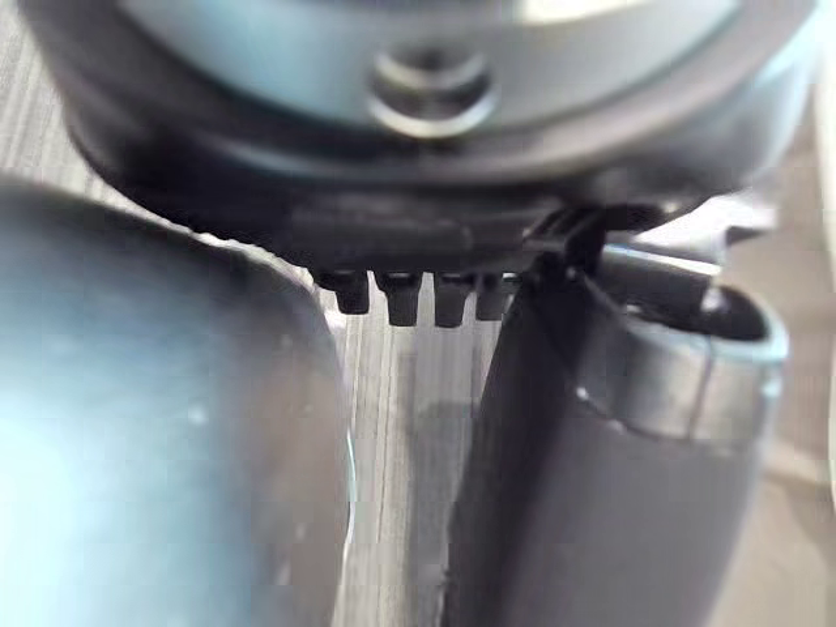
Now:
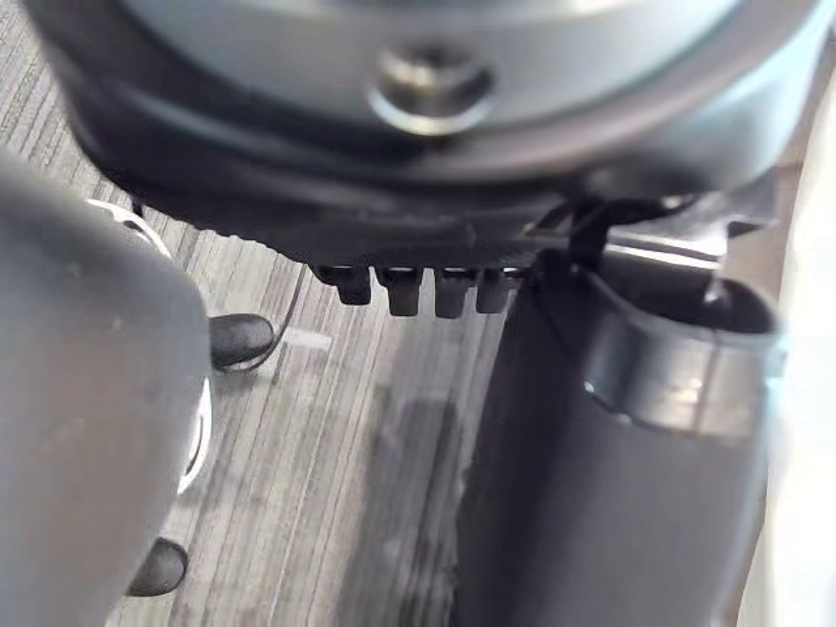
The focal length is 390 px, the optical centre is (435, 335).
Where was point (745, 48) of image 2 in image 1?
moved
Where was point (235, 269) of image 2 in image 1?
hidden
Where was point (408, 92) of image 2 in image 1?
moved
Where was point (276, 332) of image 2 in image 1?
hidden
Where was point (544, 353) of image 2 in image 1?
on the gripper
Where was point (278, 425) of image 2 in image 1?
hidden
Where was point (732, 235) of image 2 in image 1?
on the gripper
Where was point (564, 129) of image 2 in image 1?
moved
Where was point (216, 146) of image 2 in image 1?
on the gripper
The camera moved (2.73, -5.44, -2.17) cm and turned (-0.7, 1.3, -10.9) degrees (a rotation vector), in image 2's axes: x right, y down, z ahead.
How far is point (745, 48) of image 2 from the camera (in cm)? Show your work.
Match in image 1: it moved, so can't triangulate
Depth by eye ~ 4.1 cm
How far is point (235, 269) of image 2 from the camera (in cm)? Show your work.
Match in image 1: hidden, so can't triangulate
Depth by eye ~ 55.2 cm
